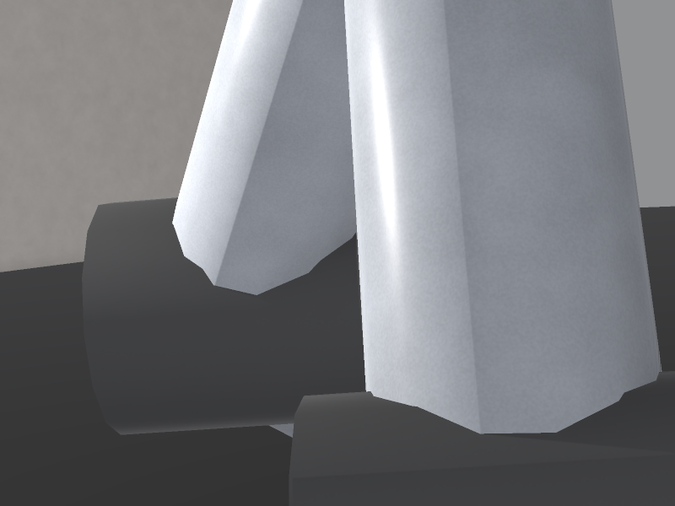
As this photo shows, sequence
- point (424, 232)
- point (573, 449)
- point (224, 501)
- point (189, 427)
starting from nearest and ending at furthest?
point (573, 449), point (424, 232), point (189, 427), point (224, 501)

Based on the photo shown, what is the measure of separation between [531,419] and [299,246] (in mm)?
187

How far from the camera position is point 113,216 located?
18.68 inches

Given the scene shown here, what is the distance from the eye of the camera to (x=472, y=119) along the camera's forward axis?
0.289m

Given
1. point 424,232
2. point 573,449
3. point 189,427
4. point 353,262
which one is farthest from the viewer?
point 189,427

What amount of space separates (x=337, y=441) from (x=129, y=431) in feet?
0.771

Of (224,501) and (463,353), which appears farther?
(224,501)

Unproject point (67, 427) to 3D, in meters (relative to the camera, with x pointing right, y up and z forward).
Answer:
(-0.284, -0.184, 1.281)

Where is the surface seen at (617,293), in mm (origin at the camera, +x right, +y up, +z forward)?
(65, -9, 282)

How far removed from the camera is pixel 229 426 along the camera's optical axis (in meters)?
0.486

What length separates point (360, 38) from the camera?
0.319 metres

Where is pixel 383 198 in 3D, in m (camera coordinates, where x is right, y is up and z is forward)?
(0.011, 0.013, 0.300)

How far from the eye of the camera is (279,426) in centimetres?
51.4

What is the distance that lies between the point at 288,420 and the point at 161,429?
0.052 meters

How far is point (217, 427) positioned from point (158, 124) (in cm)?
404.8

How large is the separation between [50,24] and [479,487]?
4.109m

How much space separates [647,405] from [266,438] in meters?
0.902

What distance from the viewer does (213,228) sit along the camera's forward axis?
1.451ft

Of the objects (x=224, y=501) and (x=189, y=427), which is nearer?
(x=189, y=427)

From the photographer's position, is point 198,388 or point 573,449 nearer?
point 573,449

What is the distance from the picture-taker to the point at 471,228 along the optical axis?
0.281 metres

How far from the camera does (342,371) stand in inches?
17.74

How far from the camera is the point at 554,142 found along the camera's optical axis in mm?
288
